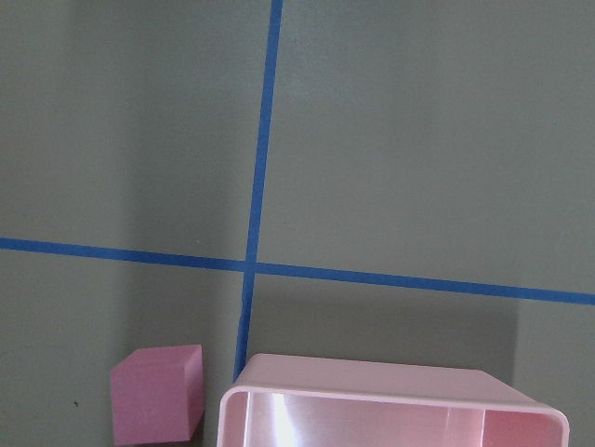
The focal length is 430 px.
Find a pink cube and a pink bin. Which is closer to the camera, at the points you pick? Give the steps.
Pink cube: at (158, 392), depth ≈ 33.8 cm
Pink bin: at (373, 399), depth ≈ 29.8 cm
Comparison: 29.8 < 33.8
Answer: pink bin
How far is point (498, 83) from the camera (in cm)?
40.0
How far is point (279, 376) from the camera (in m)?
0.331
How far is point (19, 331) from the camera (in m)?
0.397
